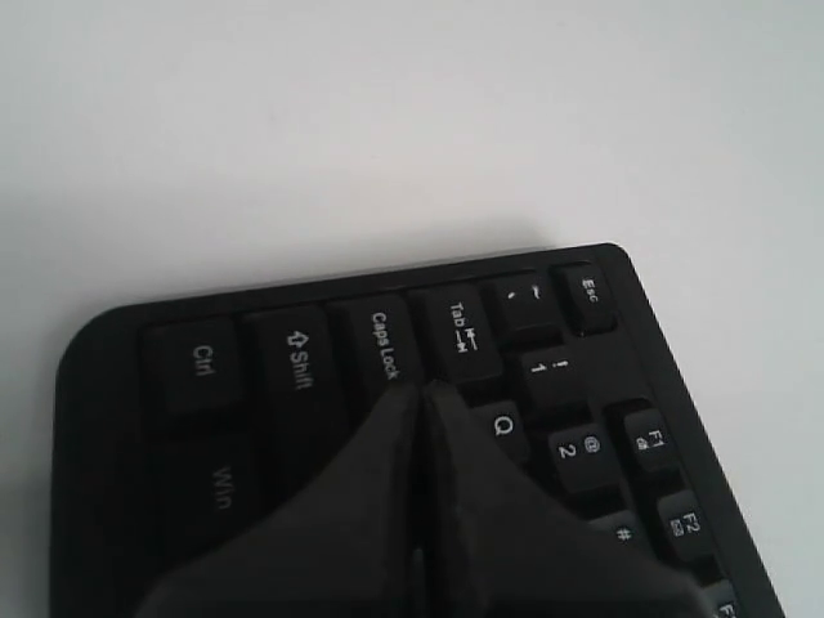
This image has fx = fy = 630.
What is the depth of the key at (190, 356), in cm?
12.7
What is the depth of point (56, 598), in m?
0.108
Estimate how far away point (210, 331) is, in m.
0.130
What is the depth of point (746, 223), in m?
0.224
